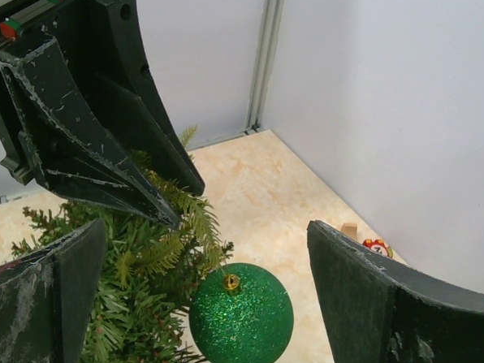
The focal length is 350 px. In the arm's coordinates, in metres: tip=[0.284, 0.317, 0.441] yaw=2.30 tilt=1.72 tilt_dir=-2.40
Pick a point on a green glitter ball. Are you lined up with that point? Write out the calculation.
Green glitter ball: pixel (239, 311)
Where the gripper would land if lowered vertically: below the image
Gap right in the image ≈ 0.031 m
Gap up in the image ≈ 0.018 m
Image right, in the arm's axes = (cos(yaw), sin(yaw)) = (cos(2.30), sin(2.30)) = (-0.666, 0.746)
Image up, in the arm's axes = (-sin(yaw), cos(yaw)) = (-0.746, -0.666)
Move = gap right * image right + gap up * image up = 0.031 * (-0.666, 0.746) + 0.018 * (-0.746, -0.666) = (-0.034, 0.011) m
New position = tip + move = (0.284, 0.317) + (-0.034, 0.011) = (0.250, 0.328) m
Distance to move = sqrt((-0.034)^2 + 0.011^2) = 0.036 m
Lined up (within 0.02 m)? 0.036 >= 0.02, so no
